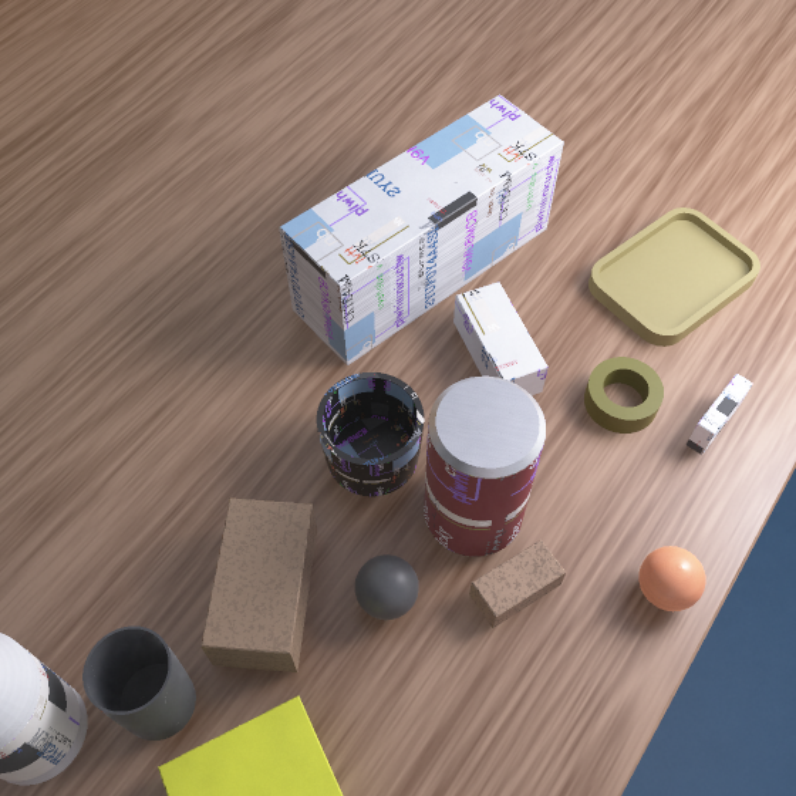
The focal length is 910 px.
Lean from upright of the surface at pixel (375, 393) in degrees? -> 3 deg
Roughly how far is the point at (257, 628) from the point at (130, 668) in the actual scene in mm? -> 82 millimeters
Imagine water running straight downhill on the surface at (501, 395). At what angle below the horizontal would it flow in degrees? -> 0 deg
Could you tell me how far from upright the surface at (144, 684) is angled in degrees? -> 90 deg
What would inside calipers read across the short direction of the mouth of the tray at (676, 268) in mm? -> 76 millimeters
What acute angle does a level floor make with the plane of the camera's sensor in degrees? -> 32 deg
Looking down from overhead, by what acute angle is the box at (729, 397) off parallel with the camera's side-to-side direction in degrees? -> 50 deg
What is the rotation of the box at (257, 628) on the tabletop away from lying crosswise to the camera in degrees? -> 85 deg
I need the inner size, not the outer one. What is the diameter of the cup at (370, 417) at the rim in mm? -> 61 millimeters
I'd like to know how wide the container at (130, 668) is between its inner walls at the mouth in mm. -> 44 millimeters
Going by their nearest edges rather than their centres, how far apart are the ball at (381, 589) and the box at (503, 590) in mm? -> 33 millimeters
